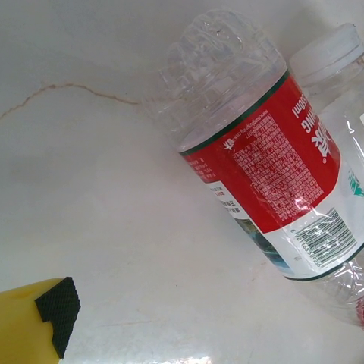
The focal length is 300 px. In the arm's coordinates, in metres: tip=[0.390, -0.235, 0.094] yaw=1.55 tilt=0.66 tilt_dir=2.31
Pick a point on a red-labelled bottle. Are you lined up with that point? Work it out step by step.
Red-labelled bottle: at (278, 175)
Going straight down, the gripper lands at: (153, 247)
Error right in the image ~ 0.038 m
Error up in the image ~ 0.037 m
Image right, in the arm's axes = (cos(yaw), sin(yaw)) = (cos(1.55), sin(1.55)) = (0.021, 1.000)
Image up, in the arm's axes = (-sin(yaw), cos(yaw)) = (-1.000, 0.021)
Move = error right * image right + error up * image up = 0.038 * (0.021, 1.000) + 0.037 * (-1.000, 0.021) = (-0.036, 0.039) m
Goal = tip + move = (0.390, -0.235) + (-0.036, 0.039) = (0.354, -0.196) m
Length of the move = sqrt((-0.036)**2 + 0.039**2) = 0.053 m
Lined up (within 0.02 m)? 0.053 >= 0.02, so no
